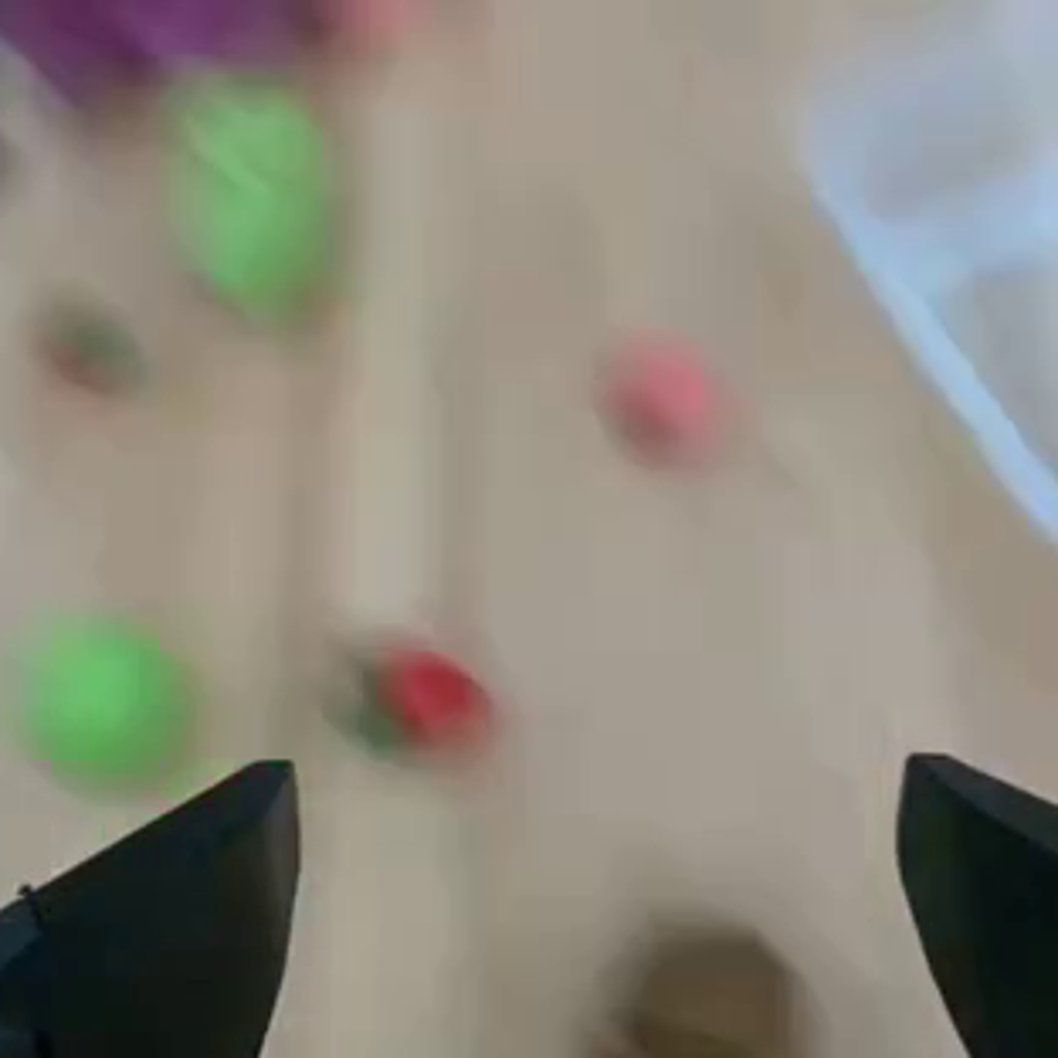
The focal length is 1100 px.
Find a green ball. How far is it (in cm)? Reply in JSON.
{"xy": [103, 676], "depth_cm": 33.0}
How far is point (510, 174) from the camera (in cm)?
38.3
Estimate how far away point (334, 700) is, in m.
0.341
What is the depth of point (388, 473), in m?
0.360
